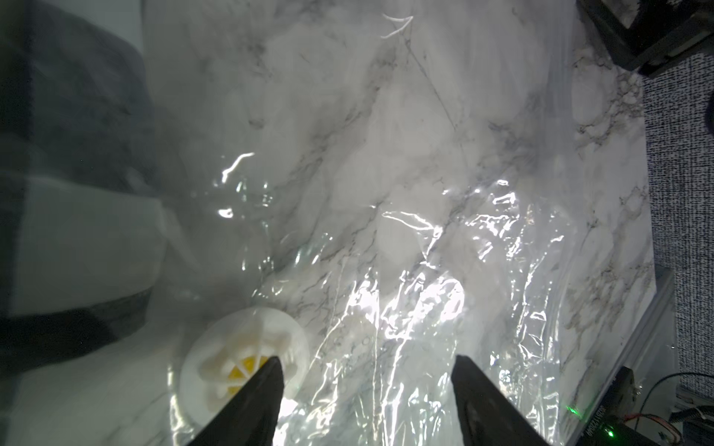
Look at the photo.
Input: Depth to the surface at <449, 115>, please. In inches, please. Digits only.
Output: 6.6
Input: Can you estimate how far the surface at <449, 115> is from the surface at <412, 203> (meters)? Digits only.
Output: 0.063
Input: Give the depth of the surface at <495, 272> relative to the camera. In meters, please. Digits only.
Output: 0.206
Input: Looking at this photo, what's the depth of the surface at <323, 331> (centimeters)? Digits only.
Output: 13.8
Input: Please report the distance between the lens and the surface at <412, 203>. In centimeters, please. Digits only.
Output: 15.9
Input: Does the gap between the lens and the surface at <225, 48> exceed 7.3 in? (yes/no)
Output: No.
